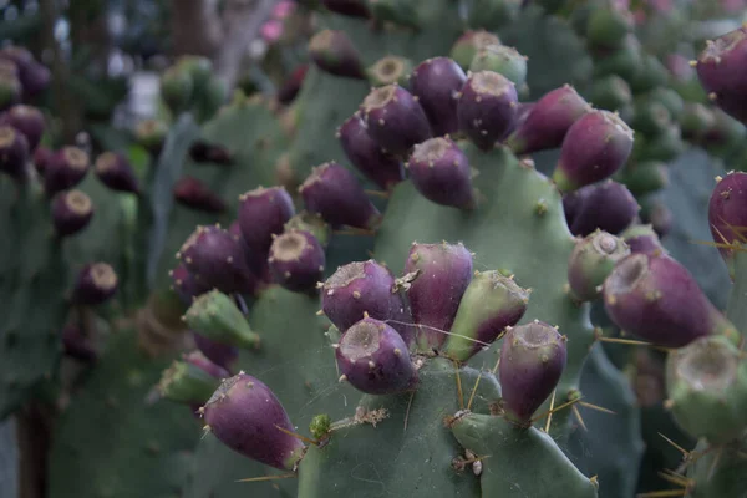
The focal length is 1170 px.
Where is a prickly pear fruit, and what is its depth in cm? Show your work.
Location: (660, 301)
Edges: (608, 277), (735, 335)
Apparent size = sqrt((735 - 608)**2 + (335 - 277)**2) = 140 px
True size ~ 6.3 cm
Distance = focal length * true size / apparent size = 1170 * 6.3 / 140 = 52.6 cm
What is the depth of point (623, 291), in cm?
52.7
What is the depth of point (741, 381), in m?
0.51
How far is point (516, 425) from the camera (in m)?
0.60
